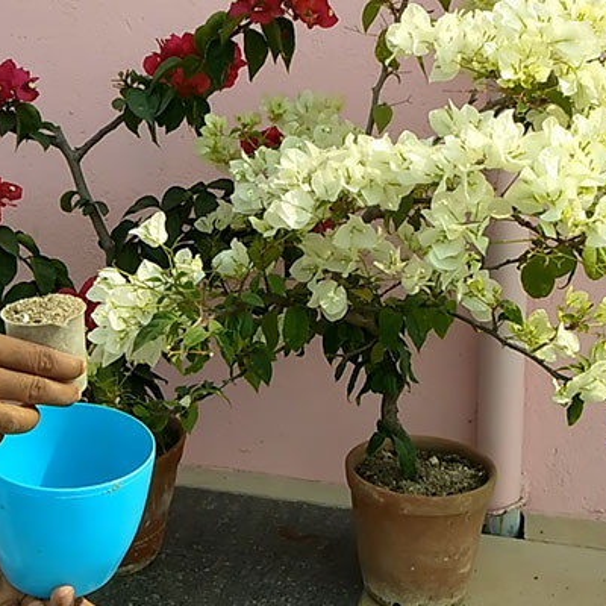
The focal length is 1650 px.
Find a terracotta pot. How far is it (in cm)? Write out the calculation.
Position in the image: (155, 508)
Opposite edges: (135, 571), (181, 424)
Size in the image = √((181 − 135)² + (571 − 424)²) = 154 px
True size ≈ 16.1 cm
Distance = focal length × true size / size in the image = 1650 × 16.1 / 154 = 172.5 cm
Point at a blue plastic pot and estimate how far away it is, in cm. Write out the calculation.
Position in the image: (65, 497)
Opposite edges: (12, 585), (118, 411)
Size in the image = √((118 − 12)² + (585 − 411)²) = 204 px
True size ≈ 15.3 cm
Distance = focal length × true size / size in the image = 1650 × 15.3 / 204 = 123.8 cm
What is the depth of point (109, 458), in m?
1.290
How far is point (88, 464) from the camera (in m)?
1.297
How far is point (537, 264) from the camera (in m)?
1.432
